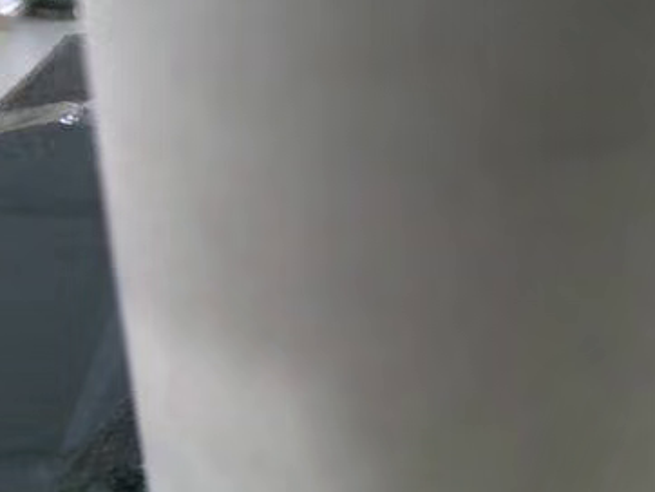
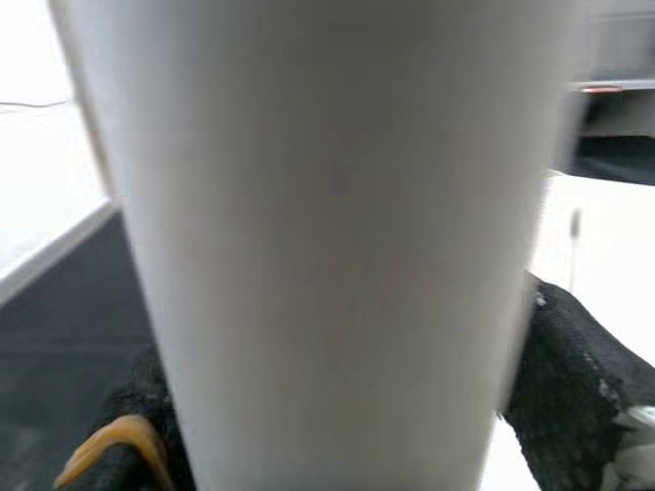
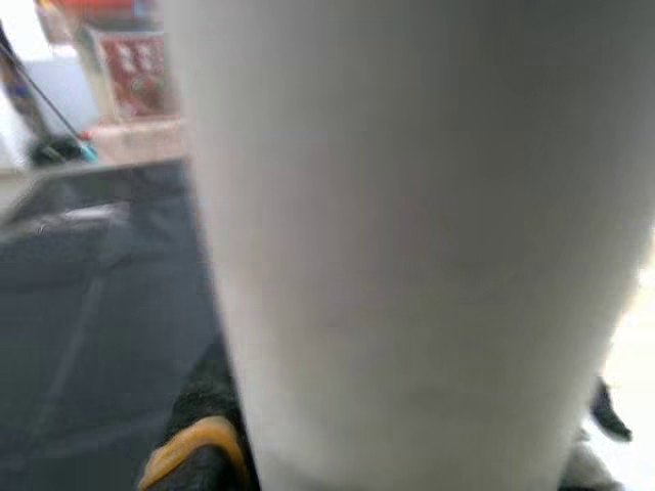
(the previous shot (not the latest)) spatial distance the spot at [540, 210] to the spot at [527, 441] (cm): 4.1
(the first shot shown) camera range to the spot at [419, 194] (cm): 4.4
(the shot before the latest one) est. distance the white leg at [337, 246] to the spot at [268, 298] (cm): 1.0
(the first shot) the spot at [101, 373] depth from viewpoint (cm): 31.9
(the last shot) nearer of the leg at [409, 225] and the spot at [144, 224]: leg at [409, 225]
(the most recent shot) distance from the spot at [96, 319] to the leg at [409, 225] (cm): 35.9
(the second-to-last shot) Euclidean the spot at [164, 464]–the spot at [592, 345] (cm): 6.4
